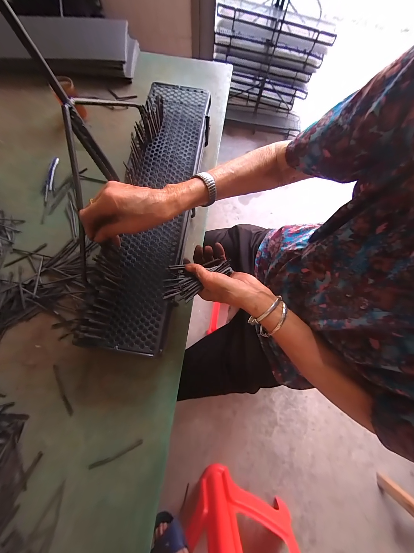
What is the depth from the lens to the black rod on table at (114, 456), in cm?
33.8
